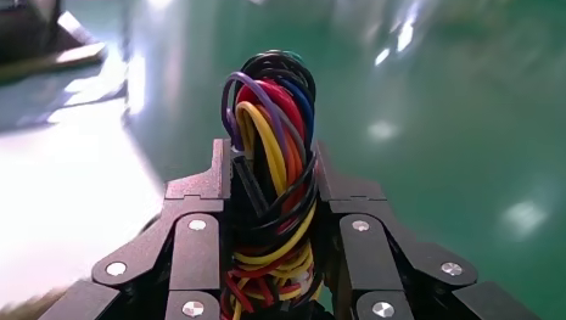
camera depth of the spot at pixel (537,38): 368 centimeters.
range delta the spot at pixel (449,66) minus the spot at pixel (94,90): 138 centimeters.
distance camera to the spot at pixel (480,252): 182 centimeters.
depth to the spot at pixel (228,22): 307 centimeters.
measured distance the spot at pixel (228,22) to the spot at pixel (498,268): 201 centimeters.
depth of the spot at pixel (498,268): 177 centimeters.
the spot at pixel (354,22) distance from viewpoint: 339 centimeters.
3D distance between the spot at pixel (354,22) and the spot at pixel (94,90): 211 centimeters.
